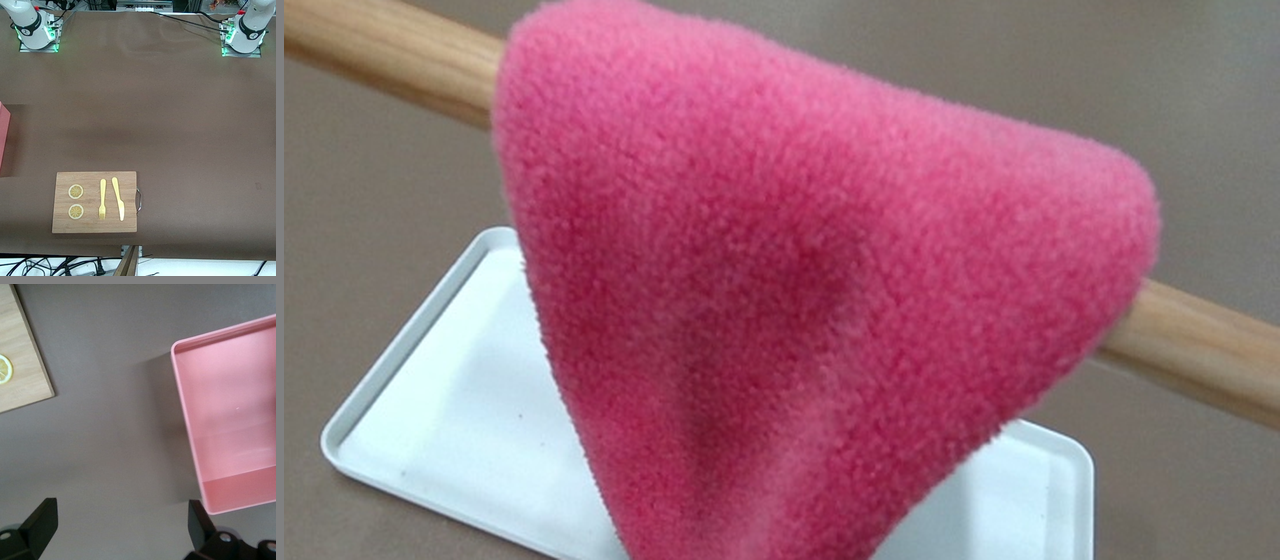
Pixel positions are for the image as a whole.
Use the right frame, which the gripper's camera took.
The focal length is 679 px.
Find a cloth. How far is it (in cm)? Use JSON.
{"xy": [810, 356], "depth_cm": 10.2}
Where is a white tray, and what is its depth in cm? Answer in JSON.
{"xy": [452, 417], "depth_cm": 21.5}
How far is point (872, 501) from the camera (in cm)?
10.0
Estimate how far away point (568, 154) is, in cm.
10.2
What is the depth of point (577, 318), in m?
0.118
